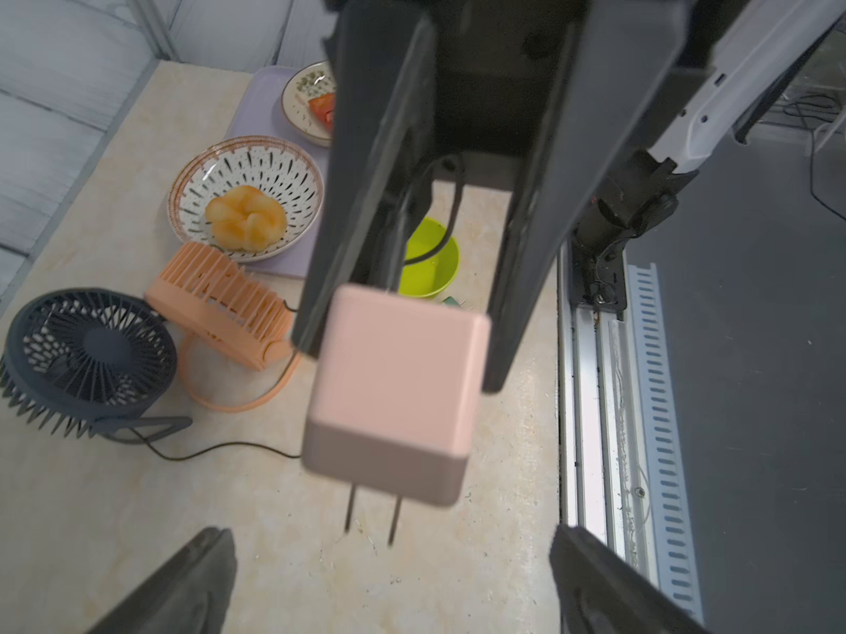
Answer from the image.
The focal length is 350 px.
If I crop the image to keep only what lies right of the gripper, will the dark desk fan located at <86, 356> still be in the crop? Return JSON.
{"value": "no"}
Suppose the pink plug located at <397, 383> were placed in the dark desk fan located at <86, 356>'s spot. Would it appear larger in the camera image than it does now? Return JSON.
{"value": "no"}
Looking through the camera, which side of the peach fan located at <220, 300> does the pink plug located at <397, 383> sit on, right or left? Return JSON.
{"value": "right"}
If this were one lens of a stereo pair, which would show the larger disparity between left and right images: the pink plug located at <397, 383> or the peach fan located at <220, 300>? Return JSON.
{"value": "the pink plug"}
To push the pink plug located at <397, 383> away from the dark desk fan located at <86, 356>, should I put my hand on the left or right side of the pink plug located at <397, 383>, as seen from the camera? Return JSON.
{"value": "left"}
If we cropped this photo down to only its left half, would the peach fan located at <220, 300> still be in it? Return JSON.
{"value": "yes"}
